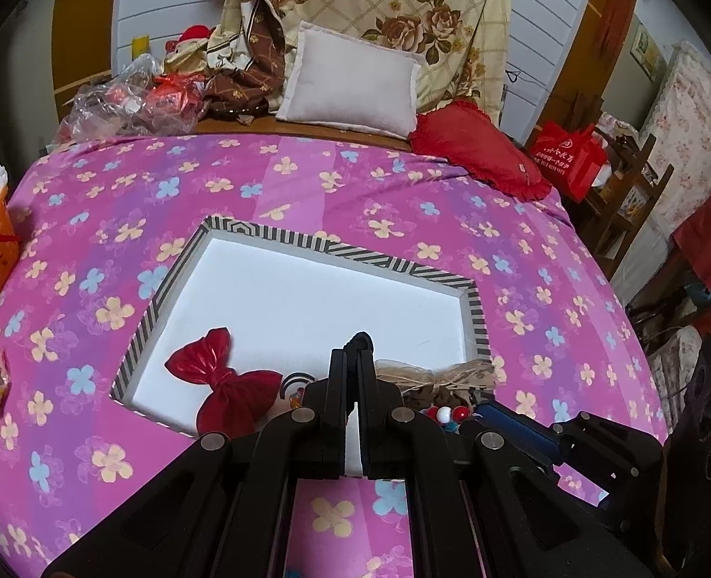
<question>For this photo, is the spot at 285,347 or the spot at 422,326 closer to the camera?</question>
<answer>spot at 285,347</answer>
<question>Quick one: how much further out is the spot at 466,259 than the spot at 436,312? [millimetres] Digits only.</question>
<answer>83</answer>
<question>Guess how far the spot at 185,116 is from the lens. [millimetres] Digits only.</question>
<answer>533</answer>
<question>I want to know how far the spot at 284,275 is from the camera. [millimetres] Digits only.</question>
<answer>314</answer>
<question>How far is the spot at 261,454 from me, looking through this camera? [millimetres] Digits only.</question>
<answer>61</answer>
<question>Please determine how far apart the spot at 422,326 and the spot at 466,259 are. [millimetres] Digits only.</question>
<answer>162</answer>
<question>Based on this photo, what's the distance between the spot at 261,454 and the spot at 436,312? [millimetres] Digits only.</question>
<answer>299</answer>
